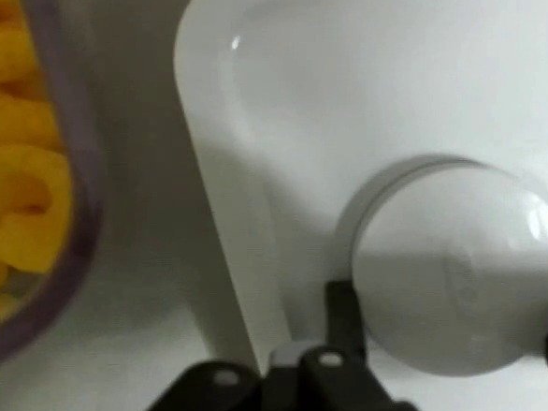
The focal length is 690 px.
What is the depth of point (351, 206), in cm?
16.5
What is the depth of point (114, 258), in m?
0.23
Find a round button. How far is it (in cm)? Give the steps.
Pixel: (463, 261)
Edge pixels: (420, 369), (499, 170)
Apparent span = √((499 − 420)² + (369 − 170)²) = 214 px
Actual span ≈ 5.0 cm
Distance = focal length × actual span ÷ apparent span = 690 × 5.0 ÷ 214 = 16.1 cm
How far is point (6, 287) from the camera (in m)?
0.21
